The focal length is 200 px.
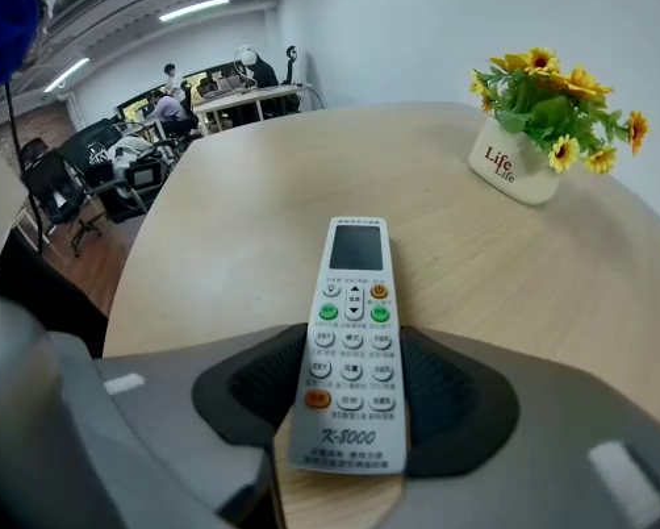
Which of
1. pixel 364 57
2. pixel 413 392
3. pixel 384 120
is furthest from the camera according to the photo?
pixel 364 57

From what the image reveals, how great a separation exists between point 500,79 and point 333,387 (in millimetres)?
289

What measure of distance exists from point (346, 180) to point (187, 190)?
0.747 feet

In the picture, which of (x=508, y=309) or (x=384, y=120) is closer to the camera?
(x=508, y=309)

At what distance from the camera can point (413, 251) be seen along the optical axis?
14.0 cm

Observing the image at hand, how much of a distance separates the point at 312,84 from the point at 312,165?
2.555m

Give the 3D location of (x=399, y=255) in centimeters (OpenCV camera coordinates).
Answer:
(5.0, -0.6, 13.9)

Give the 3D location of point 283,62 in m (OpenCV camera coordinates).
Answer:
(-0.733, -2.620, 1.820)

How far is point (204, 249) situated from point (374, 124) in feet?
1.269

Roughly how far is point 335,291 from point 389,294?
0.029 m

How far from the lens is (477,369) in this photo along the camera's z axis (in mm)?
54

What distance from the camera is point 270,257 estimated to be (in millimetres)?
153

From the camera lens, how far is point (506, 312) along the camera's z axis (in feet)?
0.322

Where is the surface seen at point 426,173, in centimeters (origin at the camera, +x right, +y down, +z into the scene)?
(11.7, -11.0, 20.6)

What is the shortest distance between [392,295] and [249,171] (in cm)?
25.6

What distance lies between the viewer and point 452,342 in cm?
7.3

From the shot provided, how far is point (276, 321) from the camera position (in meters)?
0.120

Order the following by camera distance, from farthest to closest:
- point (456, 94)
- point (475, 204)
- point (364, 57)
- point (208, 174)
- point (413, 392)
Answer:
1. point (364, 57)
2. point (456, 94)
3. point (208, 174)
4. point (475, 204)
5. point (413, 392)

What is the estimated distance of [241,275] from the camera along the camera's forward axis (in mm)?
145

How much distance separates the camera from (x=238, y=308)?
0.128 meters

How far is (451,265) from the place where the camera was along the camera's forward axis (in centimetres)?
12.7

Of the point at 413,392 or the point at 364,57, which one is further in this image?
the point at 364,57

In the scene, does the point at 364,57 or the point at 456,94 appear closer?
the point at 456,94
